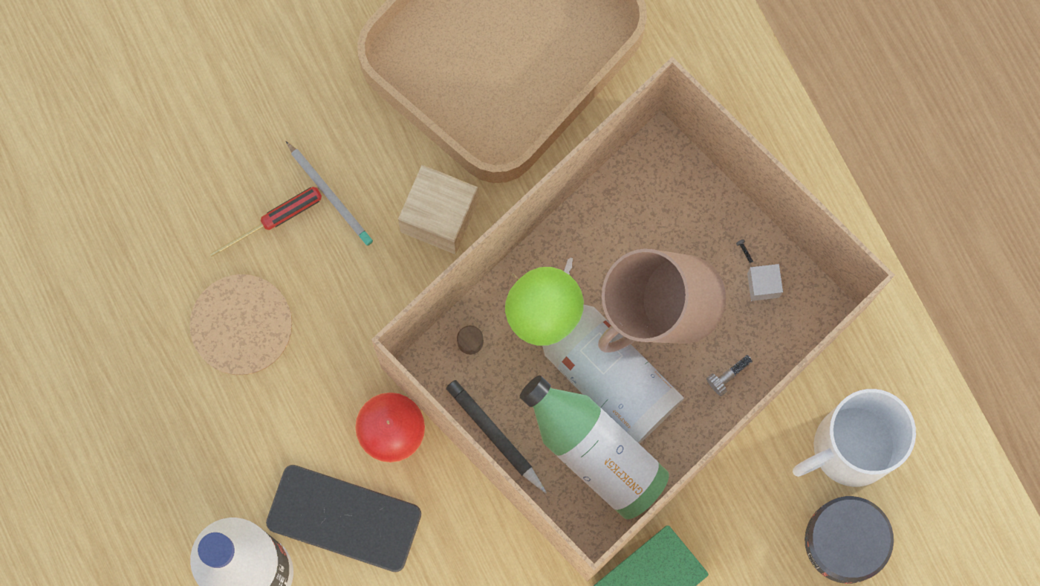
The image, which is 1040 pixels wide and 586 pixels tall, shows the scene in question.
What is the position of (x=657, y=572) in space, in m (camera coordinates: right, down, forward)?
(0.135, 0.275, 2.108)

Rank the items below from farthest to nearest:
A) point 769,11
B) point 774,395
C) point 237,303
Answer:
point 769,11 → point 237,303 → point 774,395

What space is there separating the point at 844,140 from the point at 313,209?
971 millimetres

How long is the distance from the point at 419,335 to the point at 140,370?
0.287 meters

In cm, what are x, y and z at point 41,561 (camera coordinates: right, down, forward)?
(-47.9, 26.8, 214.5)

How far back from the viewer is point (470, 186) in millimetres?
2159

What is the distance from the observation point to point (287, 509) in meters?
2.148

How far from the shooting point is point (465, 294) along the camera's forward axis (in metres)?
2.195

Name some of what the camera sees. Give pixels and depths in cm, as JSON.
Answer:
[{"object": "bottle", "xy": [614, 377], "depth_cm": 211.1}, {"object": "block", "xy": [764, 282], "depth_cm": 217.1}]

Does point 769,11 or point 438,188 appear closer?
point 438,188

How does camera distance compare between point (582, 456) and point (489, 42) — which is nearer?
point (582, 456)

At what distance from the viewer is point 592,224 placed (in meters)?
2.212

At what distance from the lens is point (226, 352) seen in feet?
7.163

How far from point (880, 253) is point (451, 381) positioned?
462 mm

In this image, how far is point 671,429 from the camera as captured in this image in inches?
85.48

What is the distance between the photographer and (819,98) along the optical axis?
2934 mm

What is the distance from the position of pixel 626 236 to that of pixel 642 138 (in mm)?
106

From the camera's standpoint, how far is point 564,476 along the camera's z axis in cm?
216.1
